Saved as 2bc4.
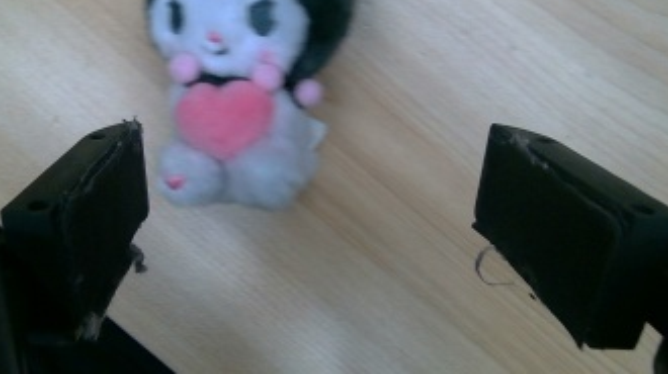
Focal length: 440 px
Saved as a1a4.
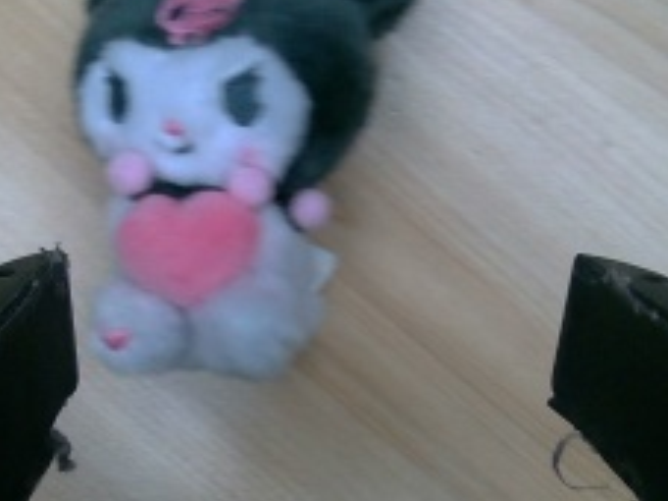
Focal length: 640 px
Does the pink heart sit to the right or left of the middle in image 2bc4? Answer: Left
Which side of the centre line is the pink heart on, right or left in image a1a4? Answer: Left
